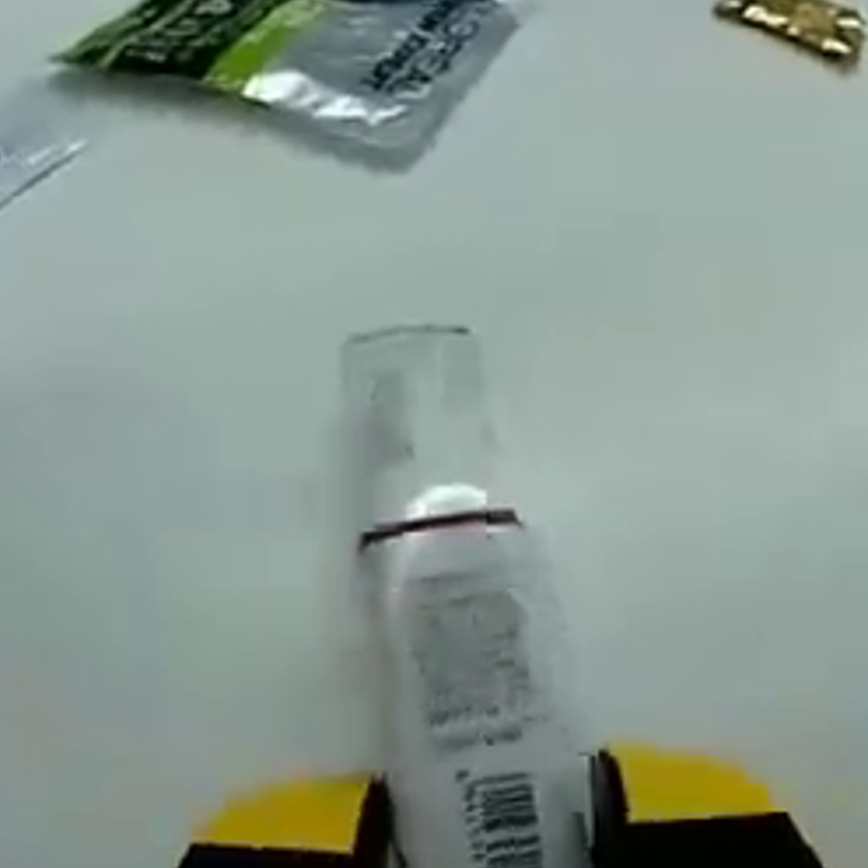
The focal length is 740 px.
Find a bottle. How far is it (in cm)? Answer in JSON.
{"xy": [470, 719], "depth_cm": 9.9}
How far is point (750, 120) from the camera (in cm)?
21.9
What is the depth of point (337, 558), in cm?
14.6
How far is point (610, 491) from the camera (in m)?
0.153
